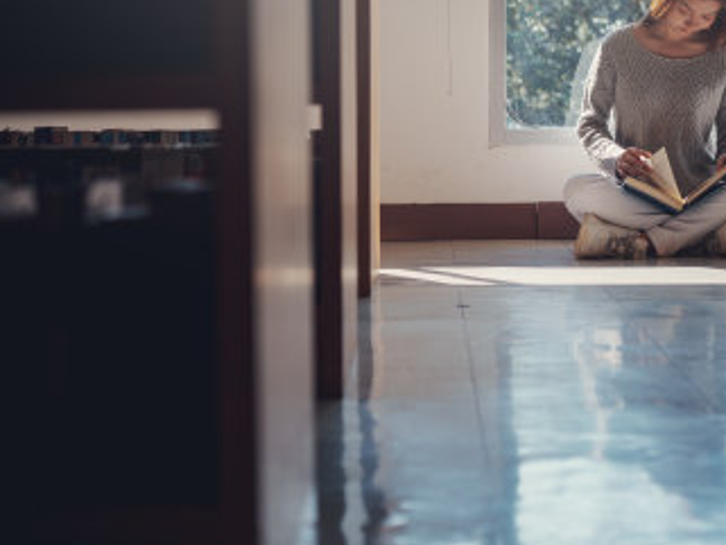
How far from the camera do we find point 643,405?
6.65 ft

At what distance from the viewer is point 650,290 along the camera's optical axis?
3.38m

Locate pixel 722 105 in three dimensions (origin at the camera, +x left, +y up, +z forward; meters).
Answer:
(-1.17, 0.55, 4.40)

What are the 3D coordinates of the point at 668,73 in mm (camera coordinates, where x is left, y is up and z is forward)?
(-981, 641, 4345)

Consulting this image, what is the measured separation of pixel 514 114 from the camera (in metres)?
4.97

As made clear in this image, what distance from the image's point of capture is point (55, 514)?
1.12 meters

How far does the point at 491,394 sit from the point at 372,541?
780 millimetres

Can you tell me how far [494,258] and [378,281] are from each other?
0.70m

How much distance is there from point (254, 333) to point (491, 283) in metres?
2.63

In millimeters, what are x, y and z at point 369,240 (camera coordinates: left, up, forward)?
(-16, 79, 3331)

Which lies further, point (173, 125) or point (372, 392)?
point (173, 125)

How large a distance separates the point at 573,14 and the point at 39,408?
4089mm

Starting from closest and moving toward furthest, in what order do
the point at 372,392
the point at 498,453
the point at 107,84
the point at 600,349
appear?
the point at 107,84, the point at 498,453, the point at 372,392, the point at 600,349

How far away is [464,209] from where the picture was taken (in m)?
4.93

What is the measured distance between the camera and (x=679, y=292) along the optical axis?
332cm

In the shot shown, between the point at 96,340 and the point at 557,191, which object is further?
the point at 557,191

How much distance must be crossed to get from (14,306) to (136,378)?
0.16m

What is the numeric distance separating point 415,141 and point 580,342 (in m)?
2.40

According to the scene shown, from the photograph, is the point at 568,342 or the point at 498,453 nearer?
the point at 498,453

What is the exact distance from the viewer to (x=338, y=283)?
207 cm

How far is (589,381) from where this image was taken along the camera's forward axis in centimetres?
222

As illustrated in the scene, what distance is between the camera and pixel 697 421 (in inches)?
75.7

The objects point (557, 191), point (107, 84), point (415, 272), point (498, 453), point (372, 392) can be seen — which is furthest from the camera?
point (557, 191)
